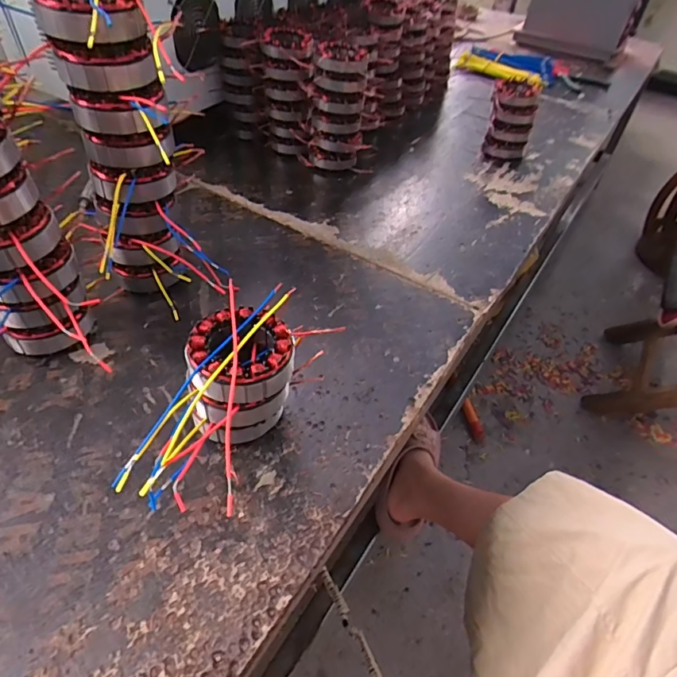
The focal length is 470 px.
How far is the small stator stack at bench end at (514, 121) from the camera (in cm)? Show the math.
Edges: (518, 82), (502, 161)
Actual size ≈ 16.0 cm
Size in pixels = √((518 − 502)² + (161 − 82)²) = 81 px
Depth = focal length × actual size ÷ size in pixels = 470 × 16.0 ÷ 81 = 92.8 cm
